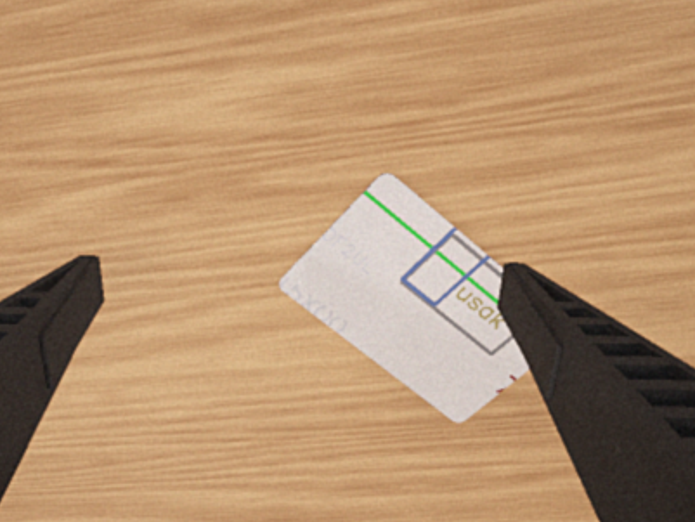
The z-distance from the camera to pixel (136, 274) is 20.7 cm.
Relative to the camera, the card located at (411, 299) sits at a depth of 21.1 cm.
Pixel (437, 472) and the card located at (411, 299) are 7.7 cm apart.
